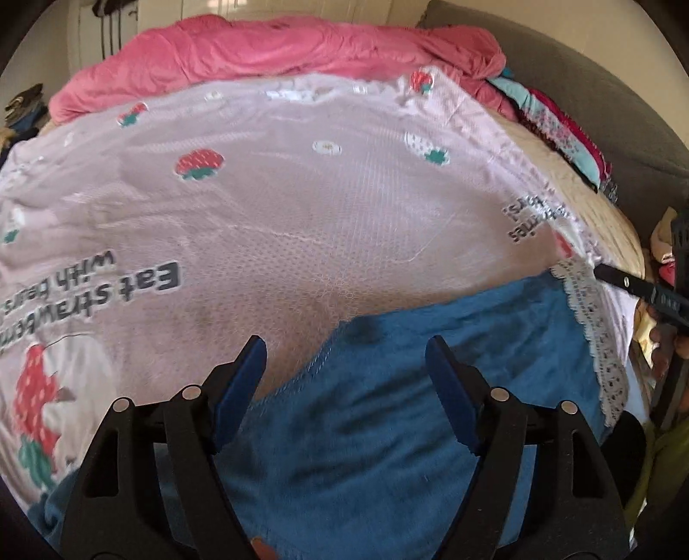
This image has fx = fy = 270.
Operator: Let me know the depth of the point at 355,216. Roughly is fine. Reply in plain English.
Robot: The point at 355,216 is at a depth of 0.23 metres.
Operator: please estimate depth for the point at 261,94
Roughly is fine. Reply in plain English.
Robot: In camera coordinates, the point at 261,94 has a depth of 0.37 metres.
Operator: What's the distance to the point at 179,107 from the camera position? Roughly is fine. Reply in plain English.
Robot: Judging by eye, the point at 179,107 is 0.30 metres from the camera.
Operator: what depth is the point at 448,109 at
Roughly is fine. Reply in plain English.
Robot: The depth of the point at 448,109 is 0.42 metres.
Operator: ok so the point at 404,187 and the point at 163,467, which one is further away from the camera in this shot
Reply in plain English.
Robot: Between the point at 404,187 and the point at 163,467, the one lying at greater depth is the point at 404,187.
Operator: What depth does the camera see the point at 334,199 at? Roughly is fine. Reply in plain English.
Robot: The distance between the lens and the point at 334,199 is 0.24 metres.
